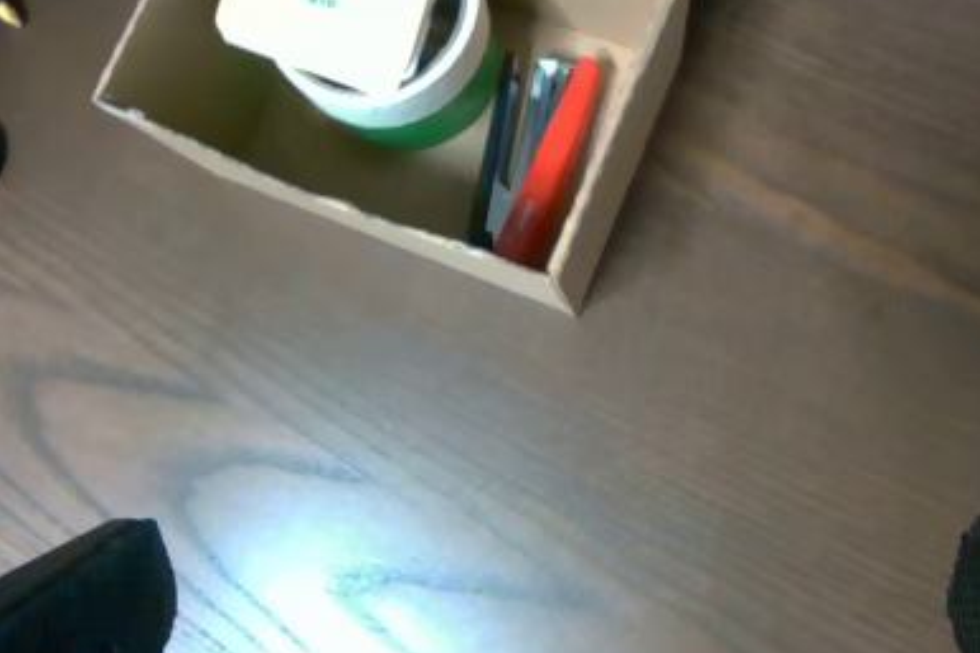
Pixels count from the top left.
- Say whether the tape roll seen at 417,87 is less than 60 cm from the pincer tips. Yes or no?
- Yes.
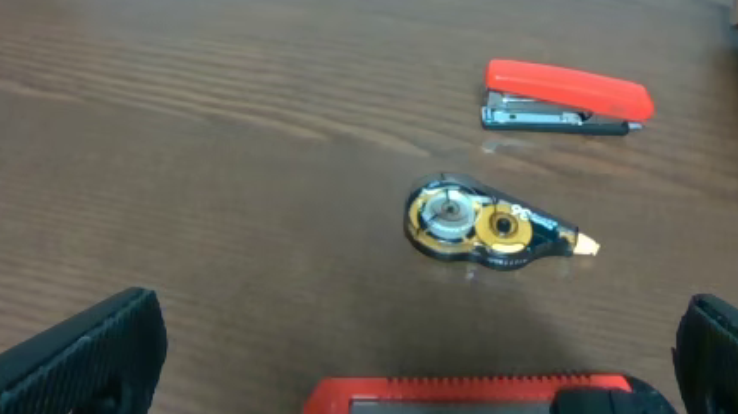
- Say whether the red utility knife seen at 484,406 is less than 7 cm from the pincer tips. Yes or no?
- No.
